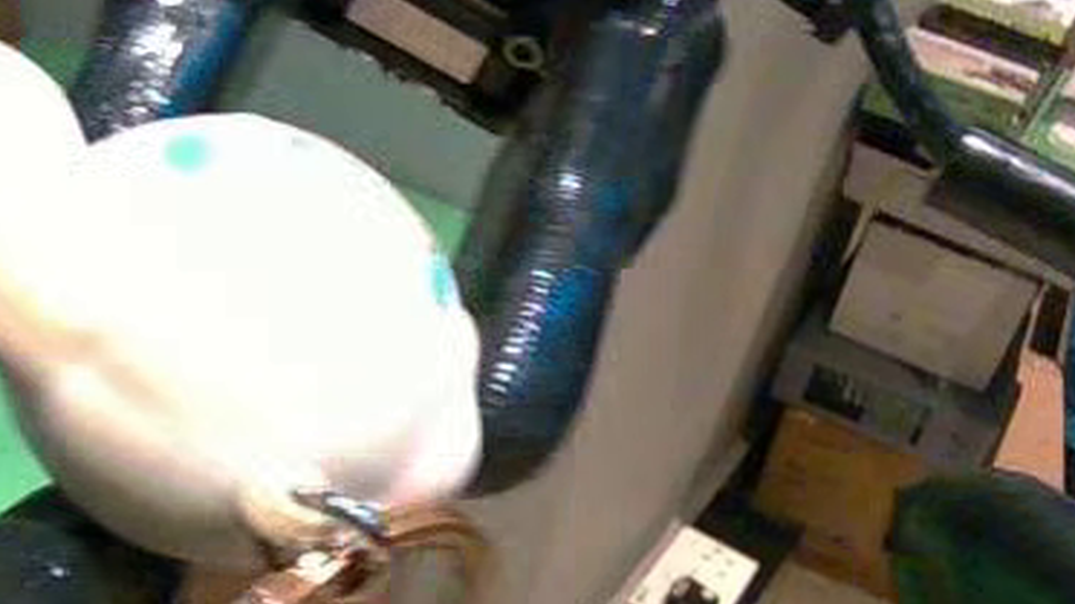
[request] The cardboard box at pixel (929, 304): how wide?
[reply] About 6.7 inches.
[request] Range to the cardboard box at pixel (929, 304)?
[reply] About 45.0 inches.
